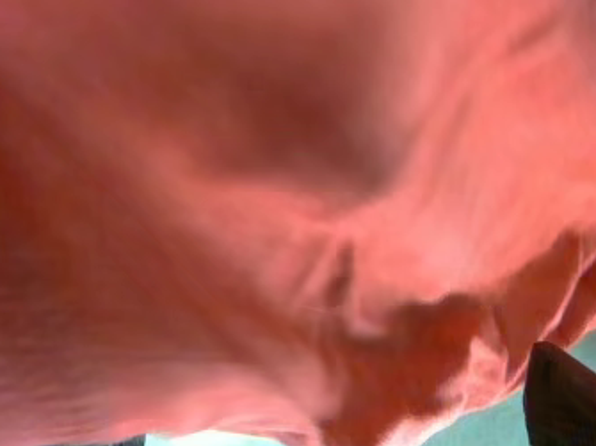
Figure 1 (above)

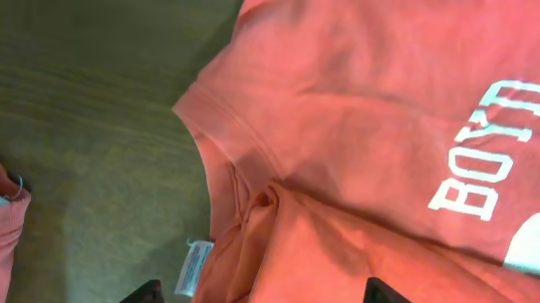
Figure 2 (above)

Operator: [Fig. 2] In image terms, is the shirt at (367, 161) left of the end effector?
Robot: No
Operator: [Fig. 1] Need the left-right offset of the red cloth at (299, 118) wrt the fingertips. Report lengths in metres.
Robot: 0.006 m left
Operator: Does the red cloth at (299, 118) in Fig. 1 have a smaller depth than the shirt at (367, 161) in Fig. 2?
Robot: Yes
